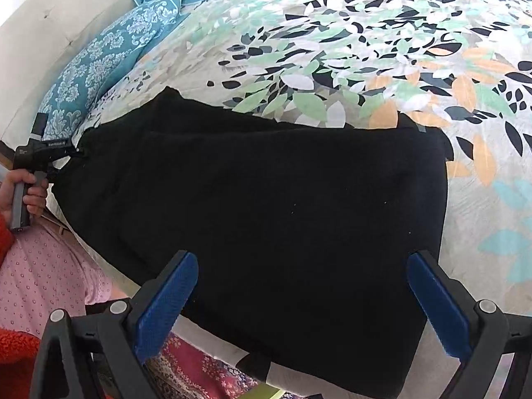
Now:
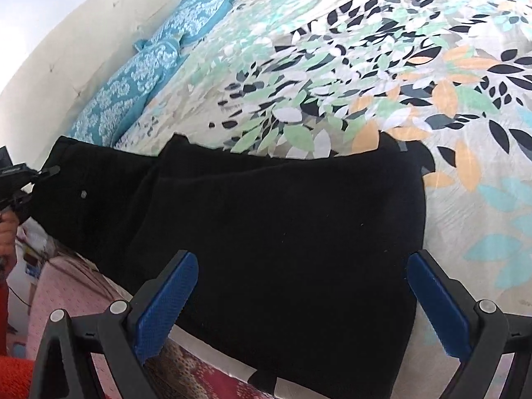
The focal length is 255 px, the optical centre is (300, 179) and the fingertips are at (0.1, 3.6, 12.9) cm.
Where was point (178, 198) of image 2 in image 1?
[170, 154]
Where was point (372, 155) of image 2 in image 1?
[396, 133]
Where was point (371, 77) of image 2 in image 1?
[389, 59]
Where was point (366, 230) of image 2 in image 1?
[387, 209]
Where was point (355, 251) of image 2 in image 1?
[374, 229]
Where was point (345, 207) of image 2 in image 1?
[365, 182]
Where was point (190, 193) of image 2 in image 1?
[185, 151]
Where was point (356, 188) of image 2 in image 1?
[378, 164]
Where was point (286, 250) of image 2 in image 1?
[296, 221]
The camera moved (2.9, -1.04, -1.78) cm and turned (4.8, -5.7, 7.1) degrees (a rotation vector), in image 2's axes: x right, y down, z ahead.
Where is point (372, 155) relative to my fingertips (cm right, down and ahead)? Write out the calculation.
In image 1: (396, 133)
Lens distortion: too large to triangulate
Depth by eye ≈ 18.6 cm
Right of the camera ≈ 5.4 cm
Down from the camera ≈ -1.8 cm
From the fingertips = (right, down, depth) − fingertips = (5.4, -1.8, 18.6) − (0.1, 3.6, 12.9) = (5.3, -5.4, 5.7) cm
Between the fingers? no
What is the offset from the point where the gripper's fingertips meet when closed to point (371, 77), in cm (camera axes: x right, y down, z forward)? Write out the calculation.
In image 1: (389, 59)
Lens distortion: too large to triangulate
Depth by eye ≈ 28.2 cm
Right of the camera ≈ 8.5 cm
Down from the camera ≈ -12.3 cm
From the fingertips = (right, down, depth) − fingertips = (8.5, -12.3, 28.2) − (0.1, 3.6, 12.9) = (8.4, -15.9, 15.3) cm
Between the fingers? no
